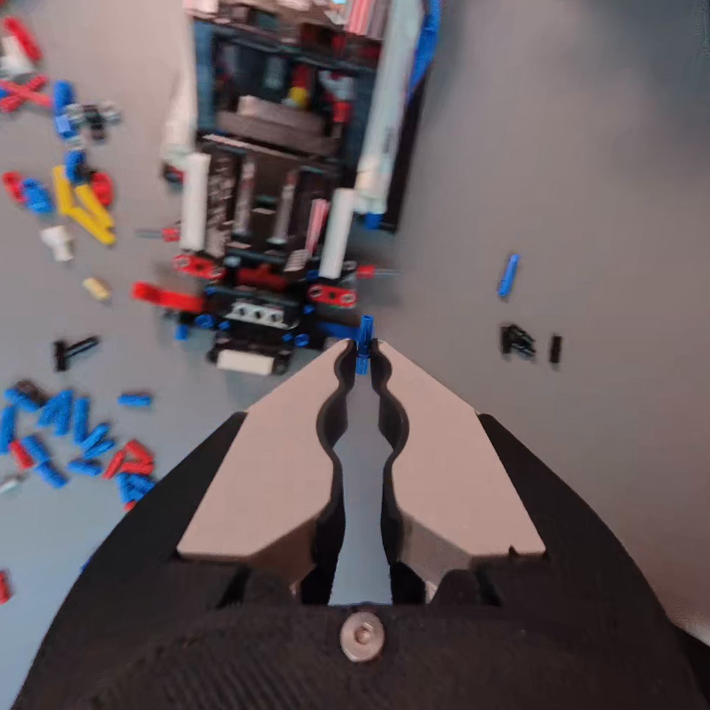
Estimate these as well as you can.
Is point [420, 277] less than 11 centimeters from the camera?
No.

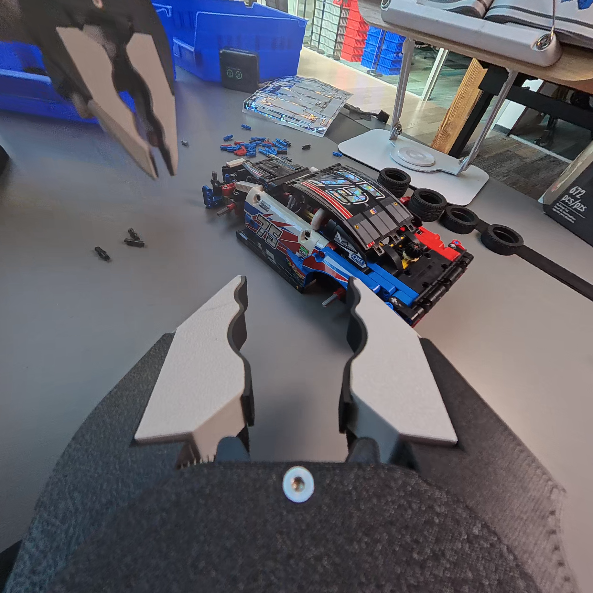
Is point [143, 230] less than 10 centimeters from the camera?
No.

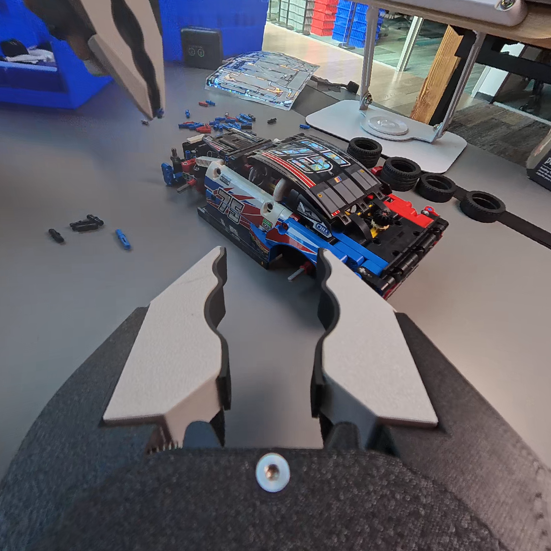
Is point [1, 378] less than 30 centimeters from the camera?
Yes.

